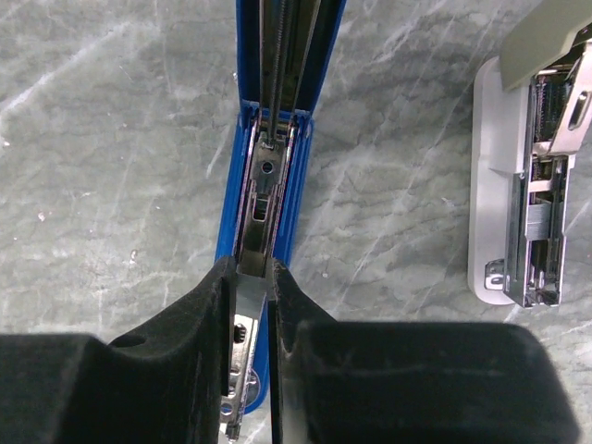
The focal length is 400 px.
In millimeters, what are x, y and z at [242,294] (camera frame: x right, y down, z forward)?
(-21, 29, 158)

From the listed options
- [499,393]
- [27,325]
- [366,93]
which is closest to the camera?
[499,393]

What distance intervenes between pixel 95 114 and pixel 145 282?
8.1 centimetres

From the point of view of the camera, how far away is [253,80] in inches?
5.05

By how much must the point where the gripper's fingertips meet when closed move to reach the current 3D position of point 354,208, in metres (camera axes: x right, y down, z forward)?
(0.042, -0.024, 0.035)

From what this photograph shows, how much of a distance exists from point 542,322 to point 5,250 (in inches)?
10.35

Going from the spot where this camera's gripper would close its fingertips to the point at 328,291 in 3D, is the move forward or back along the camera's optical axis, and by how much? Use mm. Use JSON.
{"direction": "forward", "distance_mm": 45}

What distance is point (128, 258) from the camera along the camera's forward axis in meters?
0.19

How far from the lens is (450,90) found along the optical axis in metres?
0.17

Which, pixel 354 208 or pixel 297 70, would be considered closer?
pixel 297 70

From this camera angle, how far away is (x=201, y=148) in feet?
0.57

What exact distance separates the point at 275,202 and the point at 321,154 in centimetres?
3.9

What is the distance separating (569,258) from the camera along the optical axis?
192 mm

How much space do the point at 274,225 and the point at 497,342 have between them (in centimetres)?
12.2

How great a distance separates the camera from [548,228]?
159 mm

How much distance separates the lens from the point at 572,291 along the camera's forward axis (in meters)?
0.20

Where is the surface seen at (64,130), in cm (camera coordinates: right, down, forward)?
(-10.4, -4.1, 17.1)

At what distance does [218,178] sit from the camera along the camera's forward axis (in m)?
0.18

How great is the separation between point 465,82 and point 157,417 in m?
0.17

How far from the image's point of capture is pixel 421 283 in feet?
0.64

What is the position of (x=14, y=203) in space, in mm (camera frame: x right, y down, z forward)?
(-133, -9, 180)

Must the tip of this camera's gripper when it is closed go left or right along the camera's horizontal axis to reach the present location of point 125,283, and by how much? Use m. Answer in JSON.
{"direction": "left", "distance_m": 0.068}

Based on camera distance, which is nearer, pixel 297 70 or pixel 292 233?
pixel 297 70

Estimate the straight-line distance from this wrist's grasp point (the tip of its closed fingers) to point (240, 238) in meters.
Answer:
0.01

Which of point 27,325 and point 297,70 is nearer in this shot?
point 297,70

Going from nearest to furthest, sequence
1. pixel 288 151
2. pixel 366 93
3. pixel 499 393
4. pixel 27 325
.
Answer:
pixel 499 393, pixel 288 151, pixel 366 93, pixel 27 325

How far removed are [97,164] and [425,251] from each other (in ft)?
0.51
